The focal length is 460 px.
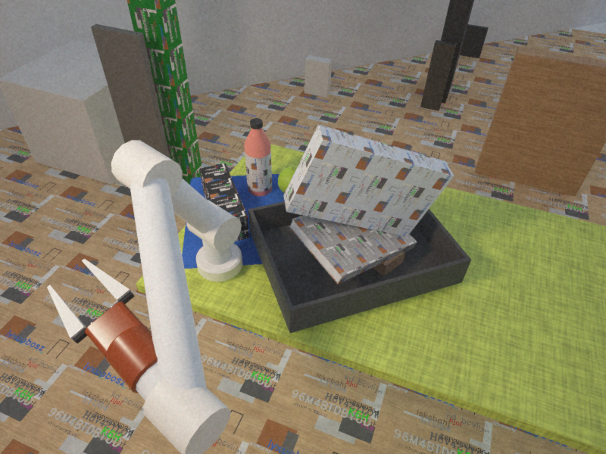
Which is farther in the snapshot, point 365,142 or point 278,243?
point 278,243

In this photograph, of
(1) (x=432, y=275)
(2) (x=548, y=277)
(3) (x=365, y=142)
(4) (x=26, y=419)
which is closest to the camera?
(3) (x=365, y=142)

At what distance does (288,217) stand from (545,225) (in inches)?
25.38

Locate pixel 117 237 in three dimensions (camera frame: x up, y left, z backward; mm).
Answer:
(-55, 920, -2275)

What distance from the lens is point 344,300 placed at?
89.1 centimetres

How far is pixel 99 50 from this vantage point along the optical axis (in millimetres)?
1927

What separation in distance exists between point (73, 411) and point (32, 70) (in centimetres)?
178.6

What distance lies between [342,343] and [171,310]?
0.390 m

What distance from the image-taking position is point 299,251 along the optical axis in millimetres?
1060

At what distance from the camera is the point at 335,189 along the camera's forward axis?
902 mm

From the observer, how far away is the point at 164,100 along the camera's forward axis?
2.206 m

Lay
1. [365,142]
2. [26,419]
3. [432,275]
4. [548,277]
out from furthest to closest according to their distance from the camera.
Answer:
1. [26,419]
2. [548,277]
3. [432,275]
4. [365,142]

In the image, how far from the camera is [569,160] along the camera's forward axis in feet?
8.087

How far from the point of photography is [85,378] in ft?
5.698

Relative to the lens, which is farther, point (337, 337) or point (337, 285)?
point (337, 285)

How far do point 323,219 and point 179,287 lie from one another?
15.58 inches

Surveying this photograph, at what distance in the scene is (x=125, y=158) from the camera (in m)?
0.710

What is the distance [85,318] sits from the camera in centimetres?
193.2

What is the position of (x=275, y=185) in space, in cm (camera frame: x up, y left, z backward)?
(11.4, 7.5, -123.9)

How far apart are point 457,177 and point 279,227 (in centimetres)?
187.2

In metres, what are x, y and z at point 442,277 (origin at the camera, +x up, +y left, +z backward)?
(-0.106, -0.292, -0.963)

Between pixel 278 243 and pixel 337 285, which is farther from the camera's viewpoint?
pixel 278 243

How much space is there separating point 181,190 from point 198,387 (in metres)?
0.338
